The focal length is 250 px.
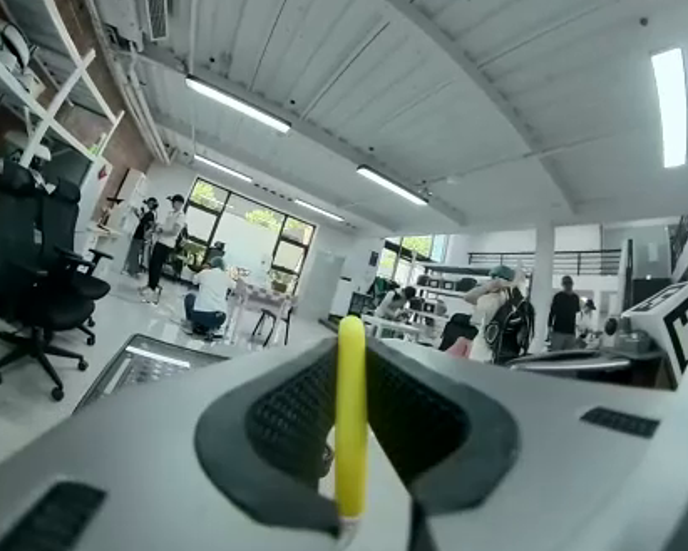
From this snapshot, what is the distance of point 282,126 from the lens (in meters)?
2.27

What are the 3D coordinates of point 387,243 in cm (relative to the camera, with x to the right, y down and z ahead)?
(90.9, -64.8, 519.0)

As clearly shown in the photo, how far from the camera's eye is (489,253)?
5.00m

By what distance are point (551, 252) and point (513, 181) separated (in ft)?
3.98

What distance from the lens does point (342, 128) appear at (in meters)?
2.63

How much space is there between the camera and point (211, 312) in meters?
2.73

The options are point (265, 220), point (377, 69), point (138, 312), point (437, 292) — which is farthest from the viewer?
point (265, 220)

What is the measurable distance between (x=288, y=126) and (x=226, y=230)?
2985 millimetres

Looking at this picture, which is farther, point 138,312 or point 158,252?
point 158,252

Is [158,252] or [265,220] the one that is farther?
[265,220]

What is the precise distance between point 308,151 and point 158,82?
2.43m

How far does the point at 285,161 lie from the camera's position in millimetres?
3941

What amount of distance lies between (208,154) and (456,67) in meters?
4.50

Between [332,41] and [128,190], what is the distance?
454.2cm

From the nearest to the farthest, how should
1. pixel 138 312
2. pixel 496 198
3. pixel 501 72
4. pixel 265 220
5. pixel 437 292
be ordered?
pixel 501 72
pixel 138 312
pixel 496 198
pixel 437 292
pixel 265 220

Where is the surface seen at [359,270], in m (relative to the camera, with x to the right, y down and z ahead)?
(0.319, -0.100, 5.406)

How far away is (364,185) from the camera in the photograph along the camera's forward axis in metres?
4.03

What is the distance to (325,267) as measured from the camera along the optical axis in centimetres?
515.5

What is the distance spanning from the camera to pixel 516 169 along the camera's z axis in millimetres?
2397

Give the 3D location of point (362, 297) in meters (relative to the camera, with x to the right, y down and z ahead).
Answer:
(0.386, 0.467, 5.404)

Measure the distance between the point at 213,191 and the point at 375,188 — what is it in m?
3.24

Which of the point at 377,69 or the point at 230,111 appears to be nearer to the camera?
the point at 377,69

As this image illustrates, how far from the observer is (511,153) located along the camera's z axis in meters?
2.19
